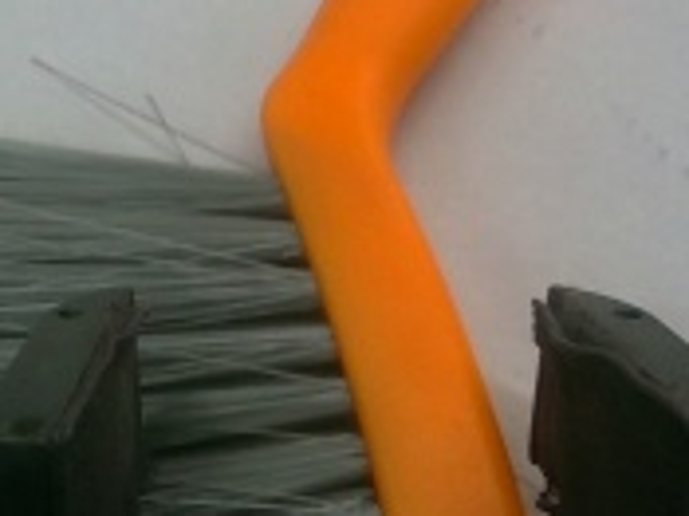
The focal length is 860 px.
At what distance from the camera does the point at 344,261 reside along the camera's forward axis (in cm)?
10.7

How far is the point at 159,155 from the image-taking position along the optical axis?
0.144 metres

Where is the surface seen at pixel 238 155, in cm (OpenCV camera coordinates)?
(-1.8, -1.7, 14.2)

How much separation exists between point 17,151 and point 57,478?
0.094 metres

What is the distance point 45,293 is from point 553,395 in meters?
0.072

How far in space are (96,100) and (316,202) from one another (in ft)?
0.194

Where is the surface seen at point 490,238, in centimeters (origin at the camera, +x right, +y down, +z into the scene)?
(2.2, -0.3, 13.5)

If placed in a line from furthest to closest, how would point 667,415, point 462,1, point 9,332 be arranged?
point 462,1 → point 9,332 → point 667,415

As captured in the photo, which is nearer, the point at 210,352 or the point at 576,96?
the point at 210,352

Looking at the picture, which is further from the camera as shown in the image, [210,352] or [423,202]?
[423,202]

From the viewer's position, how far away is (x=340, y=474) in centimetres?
9.8

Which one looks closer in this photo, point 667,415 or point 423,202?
point 667,415

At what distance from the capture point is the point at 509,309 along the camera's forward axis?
5.09 inches

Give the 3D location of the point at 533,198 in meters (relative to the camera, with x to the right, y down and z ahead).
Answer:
(0.029, -0.009, 0.137)

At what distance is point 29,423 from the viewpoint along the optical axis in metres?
0.068

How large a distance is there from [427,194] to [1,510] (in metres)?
0.088

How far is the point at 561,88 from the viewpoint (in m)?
0.146

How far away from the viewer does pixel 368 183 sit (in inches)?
4.39

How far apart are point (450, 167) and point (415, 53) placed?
20mm

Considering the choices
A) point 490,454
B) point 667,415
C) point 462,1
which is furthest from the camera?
point 462,1

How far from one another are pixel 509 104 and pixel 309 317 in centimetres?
5.6

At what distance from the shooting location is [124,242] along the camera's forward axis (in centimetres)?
12.3

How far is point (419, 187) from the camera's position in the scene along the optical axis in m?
0.139
